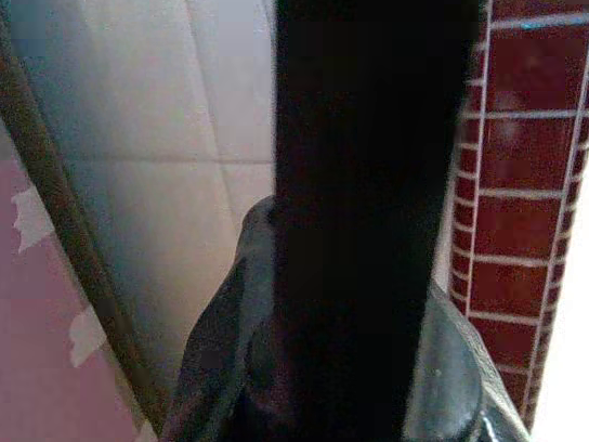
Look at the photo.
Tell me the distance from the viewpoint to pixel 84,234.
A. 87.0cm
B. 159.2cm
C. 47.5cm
C. 47.5cm
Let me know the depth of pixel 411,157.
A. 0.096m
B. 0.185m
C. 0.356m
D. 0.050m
D. 0.050m
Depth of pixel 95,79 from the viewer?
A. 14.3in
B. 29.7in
A. 14.3in
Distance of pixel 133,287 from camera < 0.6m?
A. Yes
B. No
A. Yes
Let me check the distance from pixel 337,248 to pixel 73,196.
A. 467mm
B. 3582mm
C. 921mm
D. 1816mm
A. 467mm
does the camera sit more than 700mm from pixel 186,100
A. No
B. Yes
A. No
